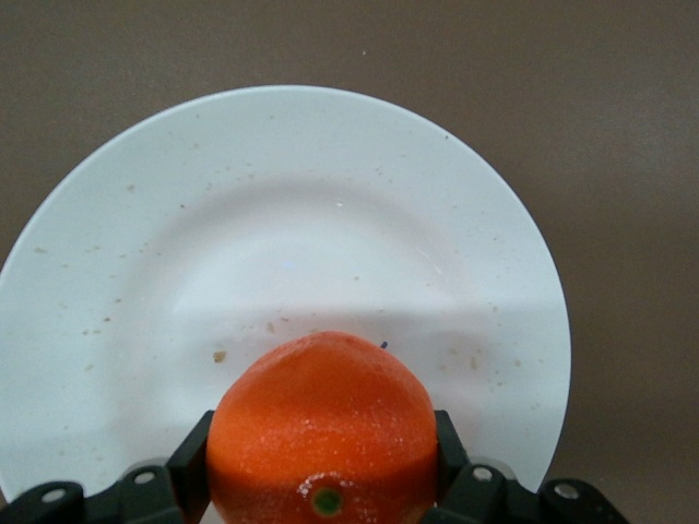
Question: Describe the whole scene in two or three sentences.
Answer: A round orange fruit sits between two black gripper fingers at the bottom of the view. Behind it is a white plate scattered with small crumbs, resting on a plain brown surface.

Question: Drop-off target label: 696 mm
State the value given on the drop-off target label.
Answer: The drop-off target label gives 696 mm.

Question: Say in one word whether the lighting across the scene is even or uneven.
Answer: Uneven

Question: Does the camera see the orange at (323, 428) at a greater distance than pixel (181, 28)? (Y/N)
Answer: N

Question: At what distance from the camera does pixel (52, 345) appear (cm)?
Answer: Roughly 16.2 centimetres

